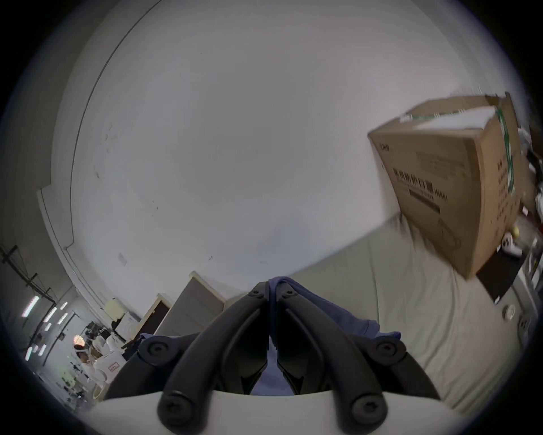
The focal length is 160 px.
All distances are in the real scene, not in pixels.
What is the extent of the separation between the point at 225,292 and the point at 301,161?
1.167 meters

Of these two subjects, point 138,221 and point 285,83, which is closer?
point 285,83

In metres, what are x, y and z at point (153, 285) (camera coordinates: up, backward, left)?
(-0.780, -1.421, 1.361)

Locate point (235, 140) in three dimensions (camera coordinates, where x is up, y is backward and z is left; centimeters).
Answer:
(39.9, -75.7, 18.4)

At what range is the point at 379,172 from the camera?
0.717m

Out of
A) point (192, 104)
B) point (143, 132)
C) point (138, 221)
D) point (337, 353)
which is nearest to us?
point (337, 353)

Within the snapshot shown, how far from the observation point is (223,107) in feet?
2.245

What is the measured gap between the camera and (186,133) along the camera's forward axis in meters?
0.761

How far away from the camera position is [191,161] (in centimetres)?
82.9

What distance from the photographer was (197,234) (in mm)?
1032

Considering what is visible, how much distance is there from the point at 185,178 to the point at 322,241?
0.913m

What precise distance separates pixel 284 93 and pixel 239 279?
1.227 metres

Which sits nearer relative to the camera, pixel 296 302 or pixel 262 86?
pixel 296 302

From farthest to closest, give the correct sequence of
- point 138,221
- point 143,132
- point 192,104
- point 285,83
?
point 138,221 → point 143,132 → point 192,104 → point 285,83

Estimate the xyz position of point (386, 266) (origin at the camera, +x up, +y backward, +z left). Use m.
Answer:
(-0.221, -0.591, -0.525)

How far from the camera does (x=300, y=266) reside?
1023mm

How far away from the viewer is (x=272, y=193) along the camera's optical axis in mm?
850

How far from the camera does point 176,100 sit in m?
0.672

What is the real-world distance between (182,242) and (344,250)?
1.117 meters

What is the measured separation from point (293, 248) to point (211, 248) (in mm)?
558

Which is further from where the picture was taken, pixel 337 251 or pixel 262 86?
pixel 337 251

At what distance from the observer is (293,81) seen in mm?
590

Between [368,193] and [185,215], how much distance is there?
1130 mm
